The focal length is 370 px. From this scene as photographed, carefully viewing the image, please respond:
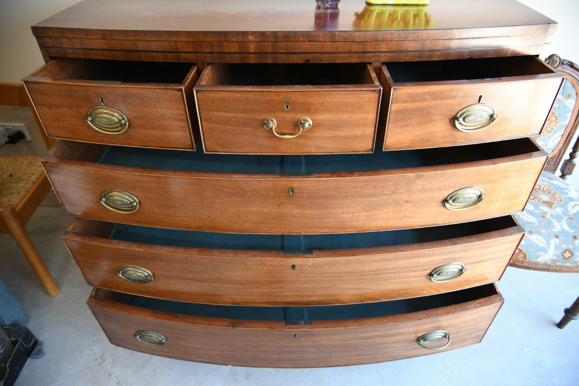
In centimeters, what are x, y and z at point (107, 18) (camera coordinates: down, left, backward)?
(-36, 37, -76)

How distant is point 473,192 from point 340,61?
1.29 ft

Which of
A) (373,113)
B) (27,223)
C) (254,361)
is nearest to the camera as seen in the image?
(373,113)

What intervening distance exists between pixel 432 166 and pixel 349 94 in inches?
9.6

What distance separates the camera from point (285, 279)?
0.88 meters

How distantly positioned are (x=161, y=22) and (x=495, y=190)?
0.77 metres

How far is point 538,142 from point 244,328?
107cm

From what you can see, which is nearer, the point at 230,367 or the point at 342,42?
the point at 342,42

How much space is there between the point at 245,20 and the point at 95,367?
1135mm

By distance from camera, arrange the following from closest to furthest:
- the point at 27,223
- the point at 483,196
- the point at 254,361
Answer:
the point at 483,196 → the point at 254,361 → the point at 27,223

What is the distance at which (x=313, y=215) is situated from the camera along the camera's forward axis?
0.79 meters

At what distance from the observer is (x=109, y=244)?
856mm

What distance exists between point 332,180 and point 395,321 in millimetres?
444

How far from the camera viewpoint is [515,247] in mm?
903

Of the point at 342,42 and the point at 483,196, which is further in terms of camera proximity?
the point at 483,196

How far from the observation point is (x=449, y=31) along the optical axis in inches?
27.1

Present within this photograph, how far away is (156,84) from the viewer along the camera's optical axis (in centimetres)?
65

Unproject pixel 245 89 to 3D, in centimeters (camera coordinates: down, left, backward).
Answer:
(-18, 7, -63)

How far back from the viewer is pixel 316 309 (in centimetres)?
110

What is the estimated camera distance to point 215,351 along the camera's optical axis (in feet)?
3.35

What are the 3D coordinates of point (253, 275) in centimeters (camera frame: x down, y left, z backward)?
(19, 8, -87)

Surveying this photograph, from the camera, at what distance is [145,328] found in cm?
100

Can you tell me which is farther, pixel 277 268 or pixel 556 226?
pixel 556 226
